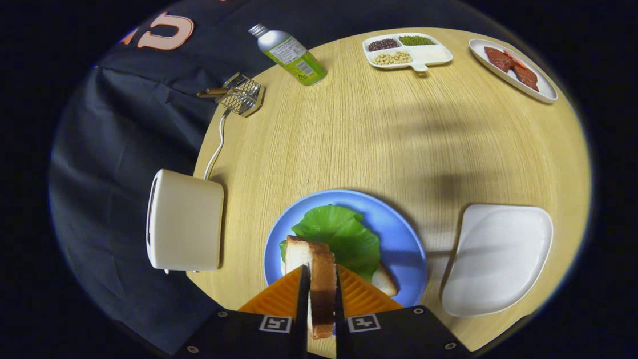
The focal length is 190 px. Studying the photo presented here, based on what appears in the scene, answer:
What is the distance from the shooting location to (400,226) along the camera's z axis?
0.546 feet

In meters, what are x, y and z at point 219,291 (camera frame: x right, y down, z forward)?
(-0.243, 0.304, 0.324)

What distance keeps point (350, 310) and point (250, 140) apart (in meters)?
0.411

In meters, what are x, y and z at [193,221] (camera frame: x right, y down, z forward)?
(-0.244, 0.087, 0.295)

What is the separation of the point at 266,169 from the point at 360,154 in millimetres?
178

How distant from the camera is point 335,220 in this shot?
0.659 ft

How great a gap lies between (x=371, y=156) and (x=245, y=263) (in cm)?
30.3

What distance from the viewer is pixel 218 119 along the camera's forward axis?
590 millimetres

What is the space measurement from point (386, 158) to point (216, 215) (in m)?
0.343

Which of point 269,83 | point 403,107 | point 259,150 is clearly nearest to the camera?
point 403,107

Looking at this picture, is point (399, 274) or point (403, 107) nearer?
point (399, 274)

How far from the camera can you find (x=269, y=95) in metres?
0.428

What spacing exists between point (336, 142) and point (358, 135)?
0.035 metres

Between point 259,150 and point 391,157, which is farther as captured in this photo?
point 259,150

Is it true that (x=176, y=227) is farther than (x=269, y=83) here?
No

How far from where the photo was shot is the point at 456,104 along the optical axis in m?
0.180

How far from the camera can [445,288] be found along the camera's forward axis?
0.127 m

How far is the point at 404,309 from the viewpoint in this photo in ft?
0.206

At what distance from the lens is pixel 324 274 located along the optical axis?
0.336 feet

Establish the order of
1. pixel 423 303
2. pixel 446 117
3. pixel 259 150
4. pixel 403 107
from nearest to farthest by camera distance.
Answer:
pixel 423 303, pixel 446 117, pixel 403 107, pixel 259 150

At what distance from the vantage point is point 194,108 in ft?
2.550

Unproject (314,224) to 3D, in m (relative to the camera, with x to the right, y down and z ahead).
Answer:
(-0.005, 0.061, 0.214)

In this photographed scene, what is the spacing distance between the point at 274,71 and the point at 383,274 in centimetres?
61.8
